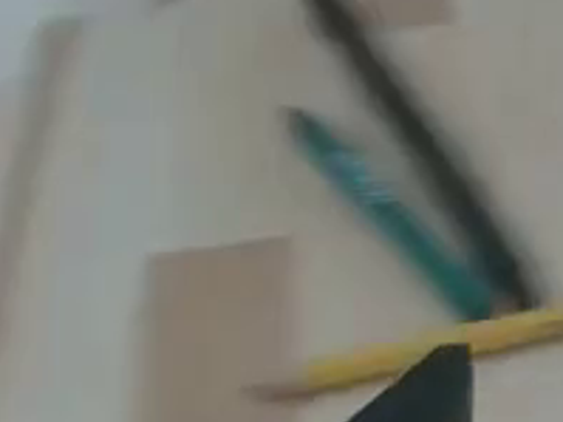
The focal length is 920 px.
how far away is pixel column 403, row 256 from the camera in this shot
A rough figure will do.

23 cm

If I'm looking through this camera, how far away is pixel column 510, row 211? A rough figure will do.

23 cm

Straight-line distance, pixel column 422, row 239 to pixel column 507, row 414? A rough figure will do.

5 cm

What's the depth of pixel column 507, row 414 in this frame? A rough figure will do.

20 cm

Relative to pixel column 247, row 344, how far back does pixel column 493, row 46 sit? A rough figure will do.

4 cm

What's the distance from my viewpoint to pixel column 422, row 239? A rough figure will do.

23 cm

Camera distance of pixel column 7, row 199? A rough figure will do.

28 cm

